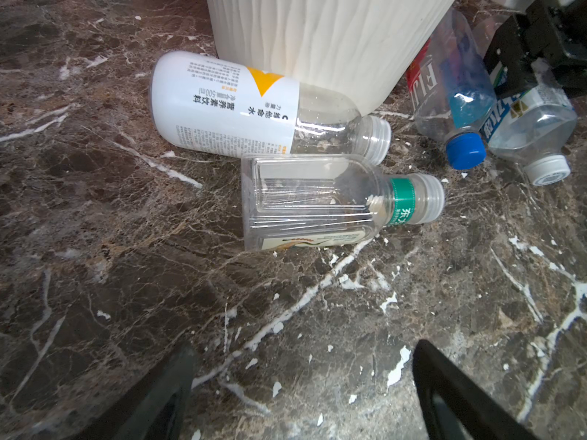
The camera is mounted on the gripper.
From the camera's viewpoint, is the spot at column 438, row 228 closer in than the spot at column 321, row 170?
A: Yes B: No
B
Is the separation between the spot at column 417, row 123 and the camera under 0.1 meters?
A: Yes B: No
B
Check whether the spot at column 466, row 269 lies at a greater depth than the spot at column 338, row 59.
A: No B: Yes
B
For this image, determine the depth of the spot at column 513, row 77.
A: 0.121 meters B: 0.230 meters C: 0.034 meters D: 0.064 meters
B
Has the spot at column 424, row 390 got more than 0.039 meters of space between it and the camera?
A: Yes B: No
A
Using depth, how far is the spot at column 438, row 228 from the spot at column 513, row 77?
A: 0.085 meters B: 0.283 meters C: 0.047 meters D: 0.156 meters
D
